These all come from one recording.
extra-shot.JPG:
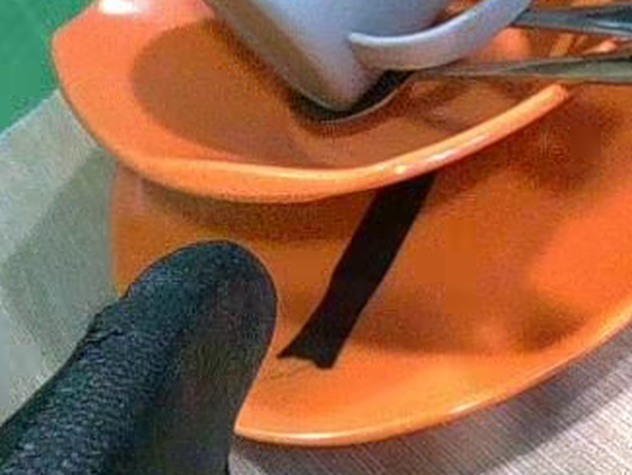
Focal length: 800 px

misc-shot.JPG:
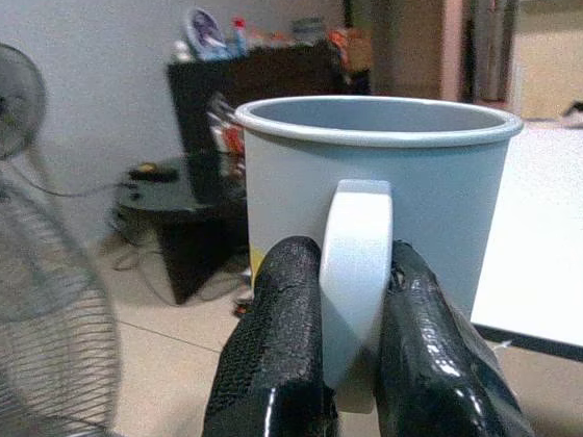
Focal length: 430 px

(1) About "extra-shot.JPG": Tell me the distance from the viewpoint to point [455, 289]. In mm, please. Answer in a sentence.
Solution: From where the picture was taken, point [455, 289] is about 213 millimeters away.
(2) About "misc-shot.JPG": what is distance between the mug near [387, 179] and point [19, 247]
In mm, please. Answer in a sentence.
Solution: distance from the mug near [387, 179] to point [19, 247] is roughly 410 millimeters
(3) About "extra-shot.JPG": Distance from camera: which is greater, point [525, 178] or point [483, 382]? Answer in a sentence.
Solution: Of point [525, 178] and point [483, 382], the more distant from the viewpoint is point [525, 178].
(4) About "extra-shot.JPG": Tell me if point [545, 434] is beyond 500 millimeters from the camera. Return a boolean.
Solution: False
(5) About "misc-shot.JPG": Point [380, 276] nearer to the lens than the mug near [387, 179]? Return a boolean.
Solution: True
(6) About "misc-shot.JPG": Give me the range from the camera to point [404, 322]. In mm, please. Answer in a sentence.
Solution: The distance between the camera and point [404, 322] comes out to 64 millimeters.
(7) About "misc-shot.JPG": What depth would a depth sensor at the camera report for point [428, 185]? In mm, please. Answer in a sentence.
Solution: Looking through the camera, point [428, 185] is about 101 millimeters away.
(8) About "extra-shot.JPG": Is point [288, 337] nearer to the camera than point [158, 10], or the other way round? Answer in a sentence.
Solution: Of point [288, 337] and point [158, 10], the one nearer the lens is point [288, 337].
